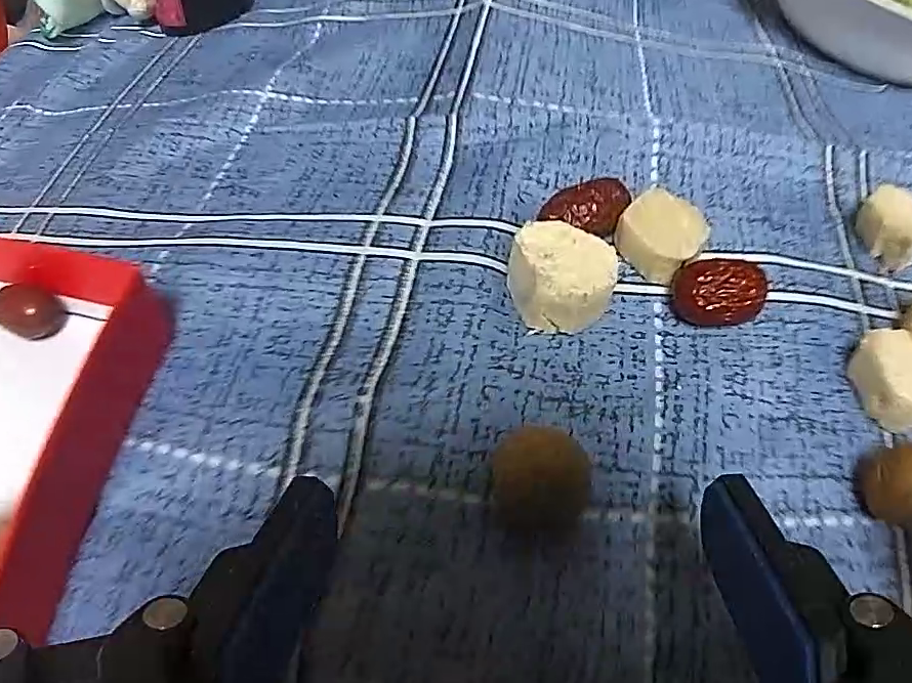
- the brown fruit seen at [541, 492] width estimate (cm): 2.3
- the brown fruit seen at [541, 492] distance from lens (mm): 132
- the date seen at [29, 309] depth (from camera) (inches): 6.0
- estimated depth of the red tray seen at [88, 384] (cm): 12.7
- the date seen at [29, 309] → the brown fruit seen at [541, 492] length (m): 0.163
